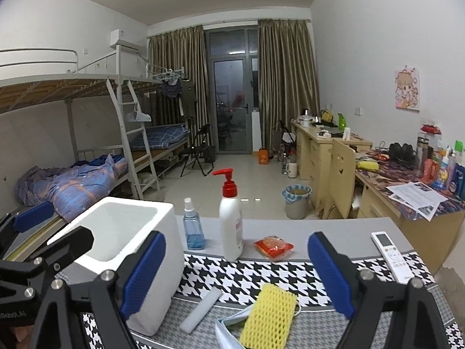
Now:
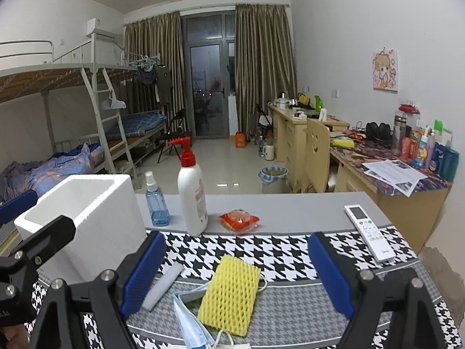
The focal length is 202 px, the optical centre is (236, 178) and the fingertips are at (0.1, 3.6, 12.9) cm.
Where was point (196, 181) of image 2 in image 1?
[237, 210]
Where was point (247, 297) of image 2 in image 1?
[284, 322]
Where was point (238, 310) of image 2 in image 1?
[277, 334]
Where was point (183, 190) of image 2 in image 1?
[225, 219]
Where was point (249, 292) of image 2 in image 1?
[286, 317]
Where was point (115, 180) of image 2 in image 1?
[157, 209]
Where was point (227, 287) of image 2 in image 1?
[267, 313]
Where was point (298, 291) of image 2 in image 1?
[329, 315]
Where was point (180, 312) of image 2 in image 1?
[222, 336]
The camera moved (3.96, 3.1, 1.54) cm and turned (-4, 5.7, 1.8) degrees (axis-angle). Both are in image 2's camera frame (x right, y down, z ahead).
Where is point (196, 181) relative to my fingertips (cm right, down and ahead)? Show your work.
In image 1: (237, 210)
Lens distortion: small
Corrected for the turn = (237, 210) rotated by (4, -5.7, -1.8) degrees = (218, 196)
Disparity in x = 218 - 196 = 22 px
Pixels from centre = 218 - 236 = -18 px
Depth = (focal length · move right - pixels from centre · move ahead) / disparity = (202 · 3.96 - (-18) · 1.54) / 22 = (799.92 - (-27.72)) / 22 = 827.64 / 22 = 37.6 cm
Right of the camera = (x - centre x) · depth / focal length = (196 - 236) · 37.6 / 202 = -7.4 cm
Down from the camera = (y - centre y) · depth / focal length = (181 - 178) · 37.6 / 202 = 0.6 cm
Offset = (right, down, depth) - fingertips = (-7.4, 0.6, 37.6) - (0.1, 3.6, 12.9) = (-7.5, -3.0, 24.7) cm
Between the fingers? no
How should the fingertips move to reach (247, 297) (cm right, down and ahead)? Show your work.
In image 1: (284, 322)
Lens distortion: too large to triangulate
Estimated depth ≈ 24.9 cm
Right of the camera ≈ 1.5 cm
Down from the camera ≈ 16.8 cm
Offset = (right, down, depth) - fingertips = (1.5, 16.8, 24.9) - (0.1, 3.6, 12.9) = (1.4, 13.2, 12.0) cm
Between the fingers? no
